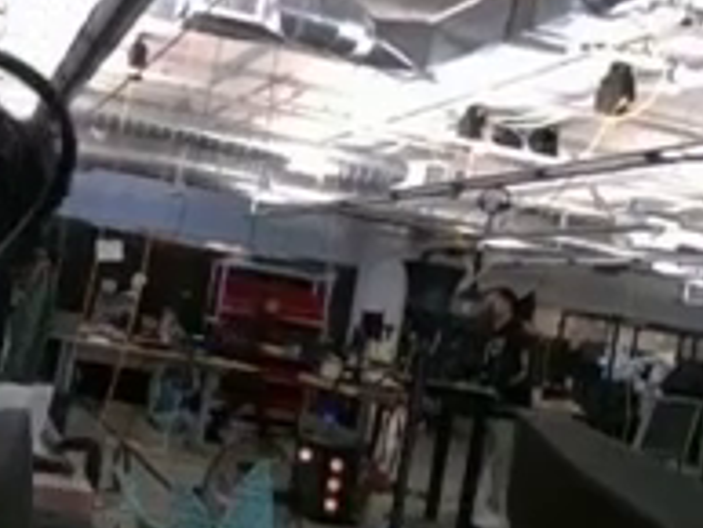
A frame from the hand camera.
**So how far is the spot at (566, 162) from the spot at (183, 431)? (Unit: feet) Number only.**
7.3

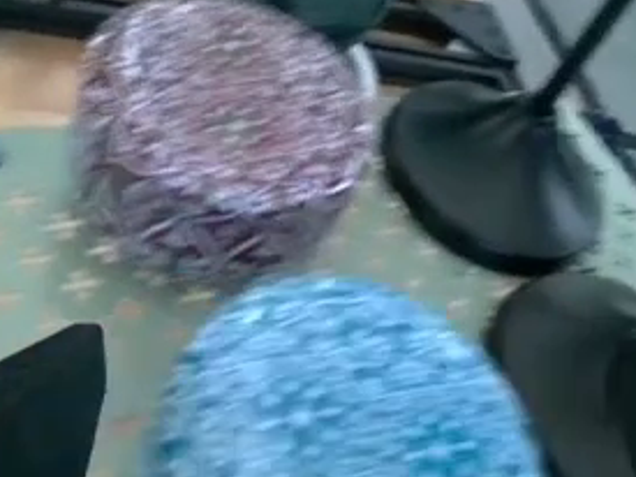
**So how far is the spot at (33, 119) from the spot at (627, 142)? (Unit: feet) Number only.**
6.8

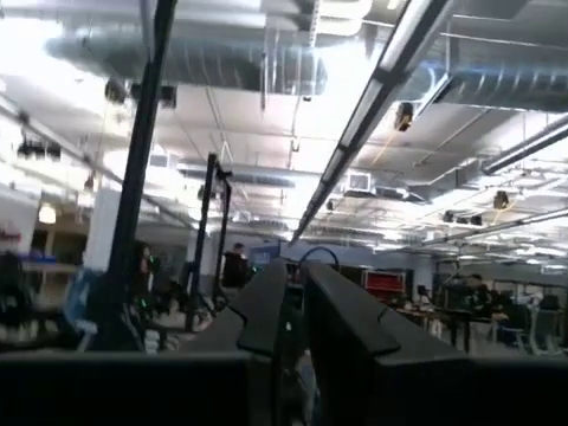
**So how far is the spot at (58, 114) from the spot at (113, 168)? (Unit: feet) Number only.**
3.3

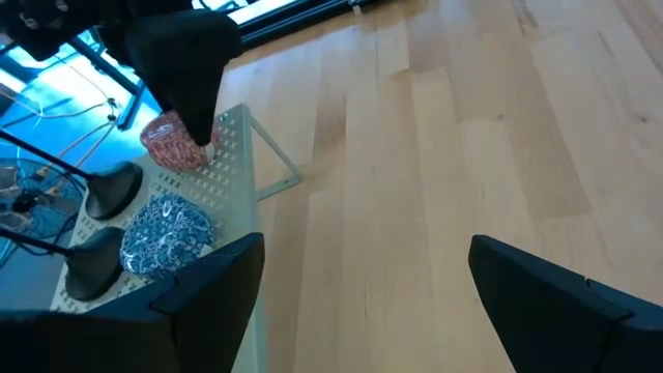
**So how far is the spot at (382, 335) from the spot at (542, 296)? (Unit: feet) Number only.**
0.9

